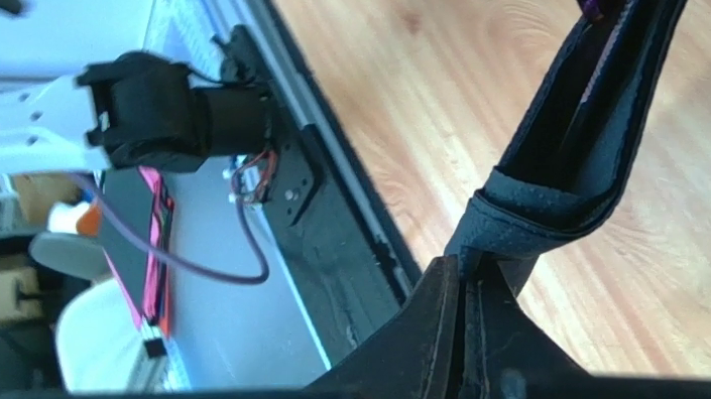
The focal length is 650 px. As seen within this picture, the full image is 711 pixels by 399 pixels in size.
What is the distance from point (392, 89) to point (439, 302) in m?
0.369

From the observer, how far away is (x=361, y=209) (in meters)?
0.518

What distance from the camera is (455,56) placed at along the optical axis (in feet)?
1.346

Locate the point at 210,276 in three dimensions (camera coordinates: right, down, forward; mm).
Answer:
(-159, 87, 768)

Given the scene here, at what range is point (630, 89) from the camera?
10.6 centimetres

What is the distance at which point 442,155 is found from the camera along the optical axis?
430mm

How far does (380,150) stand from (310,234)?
0.125 m

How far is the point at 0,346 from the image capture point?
3.850 m

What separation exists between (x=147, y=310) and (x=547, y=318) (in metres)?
0.693

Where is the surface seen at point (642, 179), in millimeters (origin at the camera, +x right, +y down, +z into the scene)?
(142, -10, 303)

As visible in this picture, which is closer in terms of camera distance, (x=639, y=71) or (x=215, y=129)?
(x=639, y=71)

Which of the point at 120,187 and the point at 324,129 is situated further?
the point at 120,187

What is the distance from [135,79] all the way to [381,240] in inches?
8.96

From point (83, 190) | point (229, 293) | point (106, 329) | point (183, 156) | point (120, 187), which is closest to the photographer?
point (183, 156)

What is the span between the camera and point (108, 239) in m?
1.052

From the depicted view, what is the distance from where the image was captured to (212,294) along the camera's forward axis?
791 millimetres

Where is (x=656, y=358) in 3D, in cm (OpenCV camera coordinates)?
(15.0, 8.0, 30.6)

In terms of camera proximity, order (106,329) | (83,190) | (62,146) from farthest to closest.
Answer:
(83,190)
(106,329)
(62,146)

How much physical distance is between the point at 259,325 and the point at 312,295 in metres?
0.127

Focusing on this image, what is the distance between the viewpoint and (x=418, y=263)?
1.527 feet

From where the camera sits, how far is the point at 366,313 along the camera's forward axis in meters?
0.517

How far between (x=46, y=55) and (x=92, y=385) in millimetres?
921

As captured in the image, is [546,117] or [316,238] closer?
[546,117]
